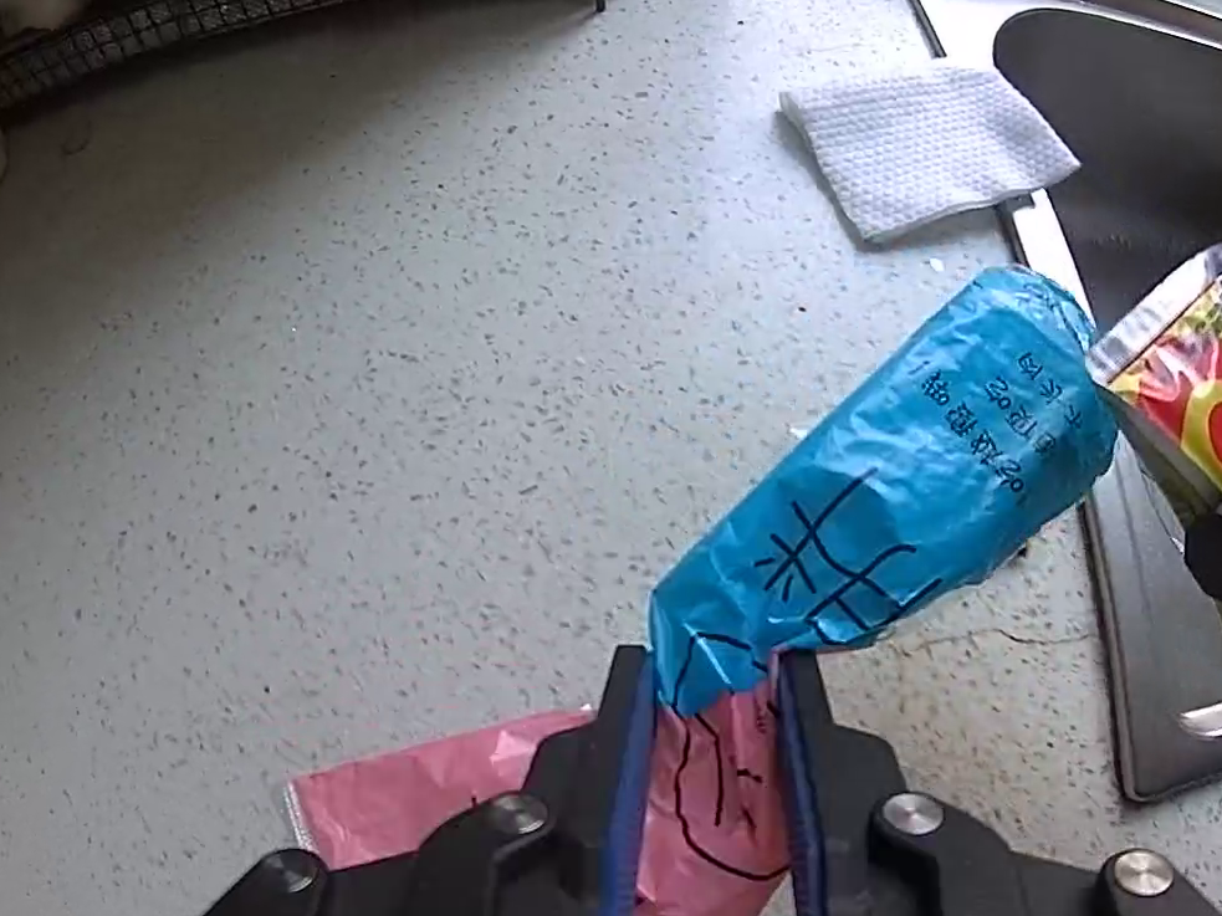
The physical width of the blue bag at (977, 434) comes out to 3 centimeters.
A straight line from the pink wrapper at (714, 832) to the blue bag at (977, 434) would be 7 centimeters long.
